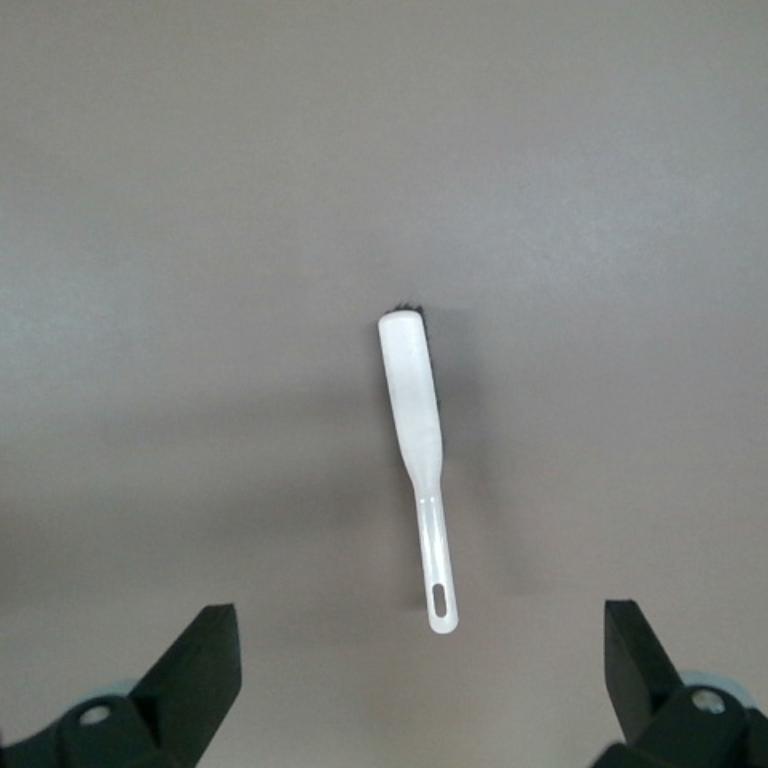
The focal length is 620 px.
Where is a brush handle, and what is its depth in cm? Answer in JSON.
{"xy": [444, 616], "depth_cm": 52.6}
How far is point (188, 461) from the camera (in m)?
0.592
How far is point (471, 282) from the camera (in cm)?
56.4
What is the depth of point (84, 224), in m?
0.564
